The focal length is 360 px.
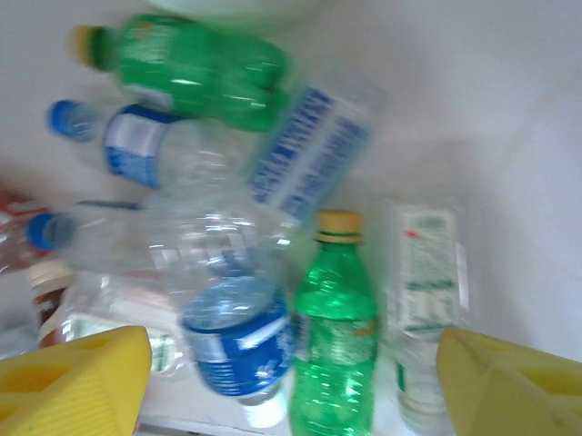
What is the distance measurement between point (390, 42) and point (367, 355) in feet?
0.69

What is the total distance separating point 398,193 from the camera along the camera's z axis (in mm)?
256

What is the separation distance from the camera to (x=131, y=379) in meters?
0.09

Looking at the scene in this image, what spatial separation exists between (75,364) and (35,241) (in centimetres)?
26.9

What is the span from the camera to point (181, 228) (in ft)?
0.62

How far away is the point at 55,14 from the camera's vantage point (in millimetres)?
305

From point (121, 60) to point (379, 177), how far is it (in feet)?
0.63

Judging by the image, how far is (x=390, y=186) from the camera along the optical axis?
0.843ft

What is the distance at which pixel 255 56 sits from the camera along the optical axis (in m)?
0.22

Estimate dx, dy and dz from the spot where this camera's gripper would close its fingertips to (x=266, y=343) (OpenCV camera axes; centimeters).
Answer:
(-1.4, 3.6, 10.2)

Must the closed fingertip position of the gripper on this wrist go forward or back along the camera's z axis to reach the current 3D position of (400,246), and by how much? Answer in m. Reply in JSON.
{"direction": "forward", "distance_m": 0.105}

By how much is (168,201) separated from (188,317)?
0.07 metres

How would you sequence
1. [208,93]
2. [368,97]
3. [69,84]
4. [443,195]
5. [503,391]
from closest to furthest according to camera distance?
[503,391] < [368,97] < [208,93] < [443,195] < [69,84]

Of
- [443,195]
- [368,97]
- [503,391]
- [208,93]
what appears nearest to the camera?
[503,391]

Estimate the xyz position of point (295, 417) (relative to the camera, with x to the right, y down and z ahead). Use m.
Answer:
(0.004, 0.134, 0.239)

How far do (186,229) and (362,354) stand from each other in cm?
13.0

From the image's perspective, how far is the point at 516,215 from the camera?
24.1 centimetres

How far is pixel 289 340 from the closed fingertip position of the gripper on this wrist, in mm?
124

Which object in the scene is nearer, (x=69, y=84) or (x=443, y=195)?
(x=443, y=195)

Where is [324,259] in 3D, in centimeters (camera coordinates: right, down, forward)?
(2.2, 2.6, 22.9)

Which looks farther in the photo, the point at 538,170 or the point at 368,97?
the point at 538,170

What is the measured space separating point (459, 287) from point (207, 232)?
144 millimetres

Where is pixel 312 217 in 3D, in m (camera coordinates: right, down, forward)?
(0.015, 0.000, 0.231)

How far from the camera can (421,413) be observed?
0.23 m

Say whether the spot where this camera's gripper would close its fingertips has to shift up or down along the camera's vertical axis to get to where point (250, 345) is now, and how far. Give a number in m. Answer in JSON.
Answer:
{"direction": "down", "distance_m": 0.035}

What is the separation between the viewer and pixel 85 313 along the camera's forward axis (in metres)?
0.25

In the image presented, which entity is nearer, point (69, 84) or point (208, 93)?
point (208, 93)
